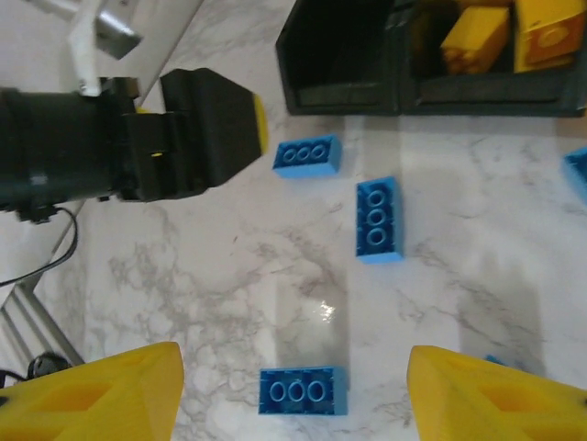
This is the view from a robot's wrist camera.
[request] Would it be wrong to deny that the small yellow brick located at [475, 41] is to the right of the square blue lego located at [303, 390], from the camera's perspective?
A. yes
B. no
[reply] A
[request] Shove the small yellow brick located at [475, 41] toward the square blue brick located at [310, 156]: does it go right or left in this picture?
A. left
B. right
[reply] A
